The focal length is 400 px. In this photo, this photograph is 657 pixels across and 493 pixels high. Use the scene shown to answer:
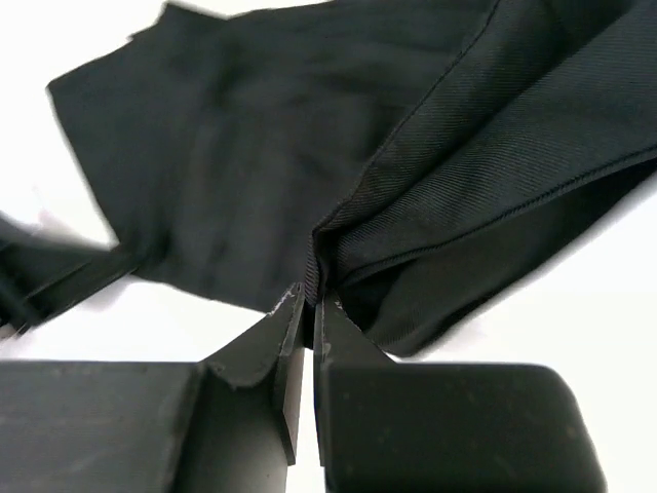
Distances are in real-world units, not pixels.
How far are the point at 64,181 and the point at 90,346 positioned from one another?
0.16m

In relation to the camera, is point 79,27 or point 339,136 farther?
point 79,27

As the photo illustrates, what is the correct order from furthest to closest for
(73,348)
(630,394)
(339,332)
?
(73,348) → (630,394) → (339,332)

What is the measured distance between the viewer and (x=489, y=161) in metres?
0.15

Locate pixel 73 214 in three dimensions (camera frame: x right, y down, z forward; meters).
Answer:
(-0.230, -0.034, 0.358)

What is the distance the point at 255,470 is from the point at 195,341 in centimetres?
29.5

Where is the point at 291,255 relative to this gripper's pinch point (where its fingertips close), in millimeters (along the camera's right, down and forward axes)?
(-19, -14, 120)

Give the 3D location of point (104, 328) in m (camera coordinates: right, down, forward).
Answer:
(-0.211, 0.071, 0.373)

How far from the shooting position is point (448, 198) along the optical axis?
0.15 meters

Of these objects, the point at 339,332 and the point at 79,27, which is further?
the point at 79,27

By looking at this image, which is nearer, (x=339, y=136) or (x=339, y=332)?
(x=339, y=332)

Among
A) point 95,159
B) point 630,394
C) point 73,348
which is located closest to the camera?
point 630,394

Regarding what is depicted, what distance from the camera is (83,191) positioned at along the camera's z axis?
1.143 ft

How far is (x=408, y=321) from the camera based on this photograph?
19.7cm

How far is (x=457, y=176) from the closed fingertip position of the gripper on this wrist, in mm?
71

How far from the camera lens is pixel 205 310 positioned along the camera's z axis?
331 mm

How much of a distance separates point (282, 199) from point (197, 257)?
8.3 cm

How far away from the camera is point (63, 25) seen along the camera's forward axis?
1.068ft

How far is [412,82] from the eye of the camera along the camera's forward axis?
0.795 ft

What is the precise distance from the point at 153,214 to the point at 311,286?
0.710 feet

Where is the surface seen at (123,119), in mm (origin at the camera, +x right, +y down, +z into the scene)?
(-154, -99, 299)

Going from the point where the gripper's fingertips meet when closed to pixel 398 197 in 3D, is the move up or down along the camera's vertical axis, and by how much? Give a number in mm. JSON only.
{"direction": "up", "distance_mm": 38}

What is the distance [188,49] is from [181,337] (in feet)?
0.74

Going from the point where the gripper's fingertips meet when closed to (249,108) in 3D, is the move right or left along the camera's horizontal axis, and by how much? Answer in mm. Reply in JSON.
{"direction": "left", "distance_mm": 46}

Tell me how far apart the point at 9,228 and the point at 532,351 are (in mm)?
445

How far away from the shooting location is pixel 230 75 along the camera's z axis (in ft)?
0.88

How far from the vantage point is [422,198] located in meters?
0.15
